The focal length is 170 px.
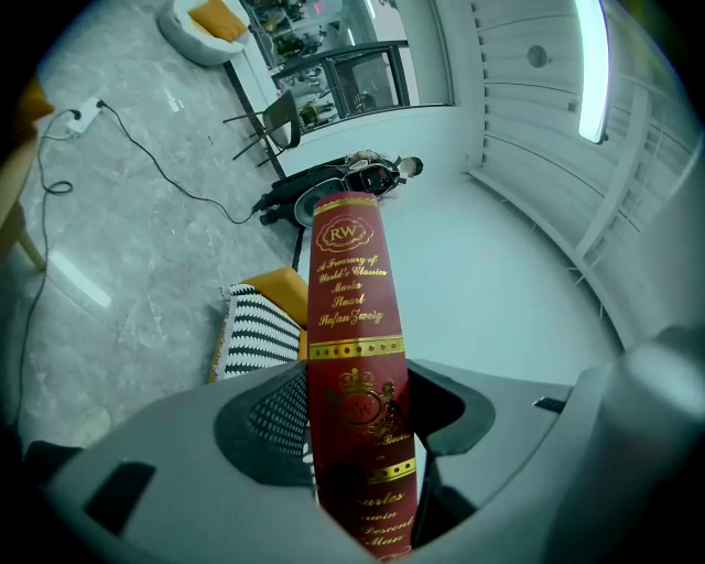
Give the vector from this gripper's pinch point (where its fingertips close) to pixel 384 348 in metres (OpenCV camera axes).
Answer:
(0.007, -0.022, -0.036)

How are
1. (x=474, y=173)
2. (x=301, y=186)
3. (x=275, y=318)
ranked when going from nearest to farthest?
1. (x=275, y=318)
2. (x=301, y=186)
3. (x=474, y=173)

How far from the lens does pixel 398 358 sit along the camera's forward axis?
0.07m

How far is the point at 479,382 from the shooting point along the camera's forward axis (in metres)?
0.05

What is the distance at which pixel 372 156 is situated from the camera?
3.580 feet

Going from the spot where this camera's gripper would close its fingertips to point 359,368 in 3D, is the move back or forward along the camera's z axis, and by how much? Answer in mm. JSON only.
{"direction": "back", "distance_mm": 41}

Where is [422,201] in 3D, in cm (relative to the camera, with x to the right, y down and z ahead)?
(85.2, -98.0, 183.9)

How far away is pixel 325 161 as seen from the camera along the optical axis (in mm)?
1689

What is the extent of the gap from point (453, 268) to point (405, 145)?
159.2 cm

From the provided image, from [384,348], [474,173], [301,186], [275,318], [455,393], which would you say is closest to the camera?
[455,393]

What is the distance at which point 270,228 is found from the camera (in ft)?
4.63

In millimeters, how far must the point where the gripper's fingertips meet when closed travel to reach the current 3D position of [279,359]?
680

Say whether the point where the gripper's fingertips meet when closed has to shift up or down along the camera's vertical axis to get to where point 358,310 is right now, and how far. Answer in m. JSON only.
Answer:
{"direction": "up", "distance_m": 0.039}

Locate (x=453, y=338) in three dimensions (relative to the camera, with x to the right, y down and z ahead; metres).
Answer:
(0.639, 0.370, 0.934)

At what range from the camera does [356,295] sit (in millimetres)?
81

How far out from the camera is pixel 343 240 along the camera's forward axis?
92mm

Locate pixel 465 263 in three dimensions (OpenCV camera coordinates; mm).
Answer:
(933, -140, 1224)

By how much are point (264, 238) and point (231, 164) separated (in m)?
0.67

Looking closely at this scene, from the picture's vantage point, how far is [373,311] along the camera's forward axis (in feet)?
0.26

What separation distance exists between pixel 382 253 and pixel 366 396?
0.242ft

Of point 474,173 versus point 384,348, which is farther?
point 474,173

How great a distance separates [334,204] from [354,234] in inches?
0.99

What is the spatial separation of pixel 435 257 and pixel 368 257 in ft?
4.74

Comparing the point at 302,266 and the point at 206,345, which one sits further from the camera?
the point at 302,266

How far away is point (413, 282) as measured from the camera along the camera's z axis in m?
1.25

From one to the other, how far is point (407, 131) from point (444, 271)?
1704 millimetres

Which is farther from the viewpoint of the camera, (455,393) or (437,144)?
(437,144)
